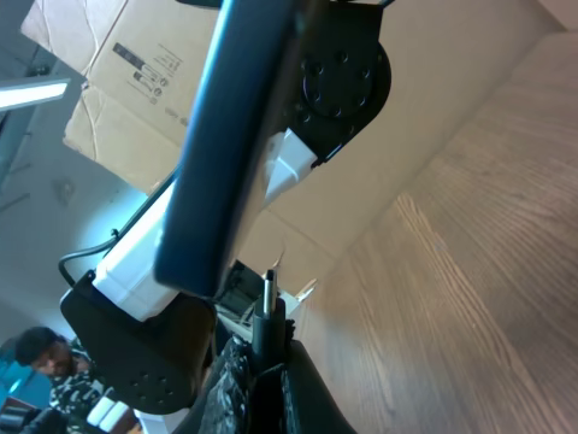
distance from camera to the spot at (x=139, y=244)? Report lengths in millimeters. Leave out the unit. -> 262
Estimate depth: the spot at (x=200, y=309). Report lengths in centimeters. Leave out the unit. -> 34.2
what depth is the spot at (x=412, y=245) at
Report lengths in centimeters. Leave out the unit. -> 68.3
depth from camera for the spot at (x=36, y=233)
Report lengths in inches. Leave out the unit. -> 177.9
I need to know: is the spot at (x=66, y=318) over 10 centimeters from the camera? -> Yes.
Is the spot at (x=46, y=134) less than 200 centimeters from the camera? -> No.
